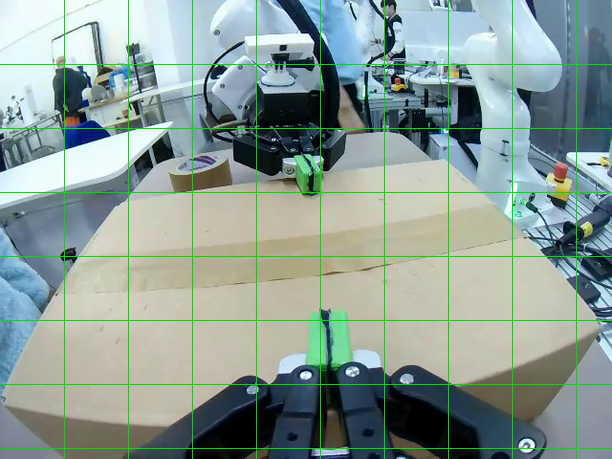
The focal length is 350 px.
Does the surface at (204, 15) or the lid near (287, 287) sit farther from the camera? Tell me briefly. The surface at (204, 15) sits farther back.
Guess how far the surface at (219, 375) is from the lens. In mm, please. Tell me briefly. I'd estimate 145 millimetres.
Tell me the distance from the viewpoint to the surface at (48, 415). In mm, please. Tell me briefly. Approximately 121 millimetres.
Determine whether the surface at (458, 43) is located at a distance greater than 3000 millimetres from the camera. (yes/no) no
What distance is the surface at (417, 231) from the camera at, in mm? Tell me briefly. Roughly 240 millimetres.
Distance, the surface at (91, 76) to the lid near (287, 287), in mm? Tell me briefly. Roughly 5628 millimetres in a straight line.
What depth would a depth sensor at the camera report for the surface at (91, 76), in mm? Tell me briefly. Around 4148 millimetres.
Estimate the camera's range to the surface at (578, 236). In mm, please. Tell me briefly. Looks like 546 millimetres.
